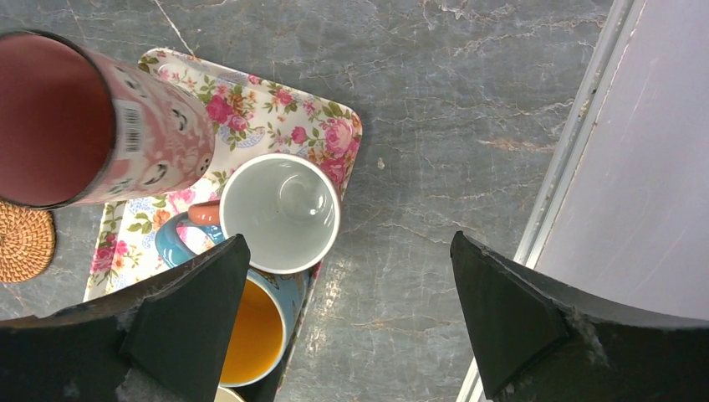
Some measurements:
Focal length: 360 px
40 centimetres forward along the gripper axis — would that still leave it short of the floral tray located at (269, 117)?

no

Is the gripper currently to the right of the floral tray, so that it must move left?

yes

